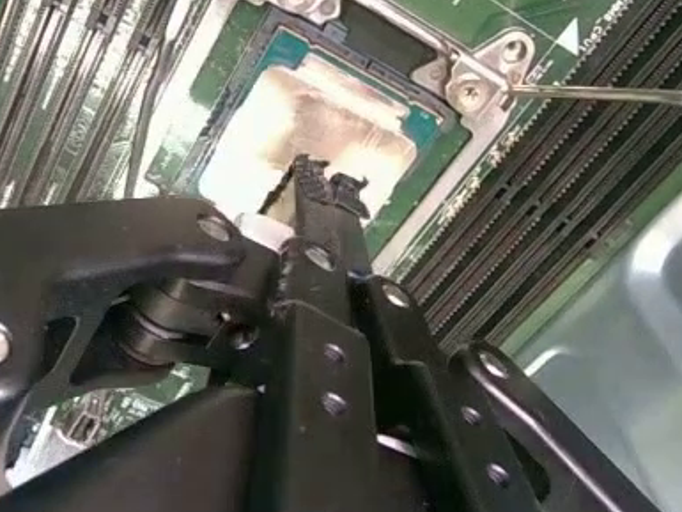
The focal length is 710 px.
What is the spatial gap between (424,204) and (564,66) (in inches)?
1.82

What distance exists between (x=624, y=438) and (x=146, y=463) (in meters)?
0.142

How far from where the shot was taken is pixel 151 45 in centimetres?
15.7

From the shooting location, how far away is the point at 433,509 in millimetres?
85

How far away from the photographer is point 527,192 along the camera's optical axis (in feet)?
0.615

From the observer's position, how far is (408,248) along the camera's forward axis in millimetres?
194

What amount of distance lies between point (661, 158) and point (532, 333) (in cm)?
6.1

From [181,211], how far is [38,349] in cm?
4.4

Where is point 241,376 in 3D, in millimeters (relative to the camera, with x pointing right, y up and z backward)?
(-14, -17, -100)

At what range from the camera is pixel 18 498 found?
5.8 centimetres

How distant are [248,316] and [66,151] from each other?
8.7 centimetres

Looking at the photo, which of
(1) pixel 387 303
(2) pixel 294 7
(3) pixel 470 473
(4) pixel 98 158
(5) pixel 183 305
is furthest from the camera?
(4) pixel 98 158

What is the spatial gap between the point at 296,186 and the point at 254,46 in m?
0.034

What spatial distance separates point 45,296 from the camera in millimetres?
78

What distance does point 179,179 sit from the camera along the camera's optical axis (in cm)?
17.5

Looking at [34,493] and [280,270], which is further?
[280,270]

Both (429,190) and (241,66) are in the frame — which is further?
(429,190)

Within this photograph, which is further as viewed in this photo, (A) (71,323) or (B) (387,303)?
(B) (387,303)

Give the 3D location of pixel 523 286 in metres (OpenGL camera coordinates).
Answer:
(0.051, -0.008, -0.204)

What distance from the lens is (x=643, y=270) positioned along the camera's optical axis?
0.196m

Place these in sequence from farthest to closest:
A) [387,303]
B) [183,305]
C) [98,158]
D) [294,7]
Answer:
[98,158]
[294,7]
[387,303]
[183,305]

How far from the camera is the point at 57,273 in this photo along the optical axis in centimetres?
8.1

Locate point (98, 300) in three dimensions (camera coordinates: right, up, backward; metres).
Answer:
(-0.033, -0.006, -0.092)
